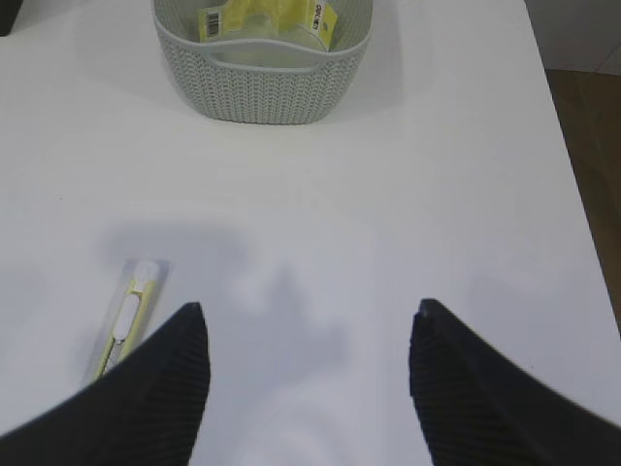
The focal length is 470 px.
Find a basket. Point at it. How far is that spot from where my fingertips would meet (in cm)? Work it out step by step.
Where the fingertips would meet: at (307, 314), depth: about 12.1 cm
Basket: at (292, 94), depth: about 34.2 cm
Ahead = object depth - fingertip depth = 34.2 - 12.1 = 22.1 cm
Right of the fingertips: about -1.3 cm
Down from the fingertips: about -11.2 cm
Straight-line distance = sqrt(ahead^2 + right^2 + down^2) = sqrt(22.1^2 + (-1.3)^2 + (-11.2)^2) = 24.8 cm
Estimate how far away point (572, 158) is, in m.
1.25
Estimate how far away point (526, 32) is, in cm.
47.2
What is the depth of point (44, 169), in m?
0.35
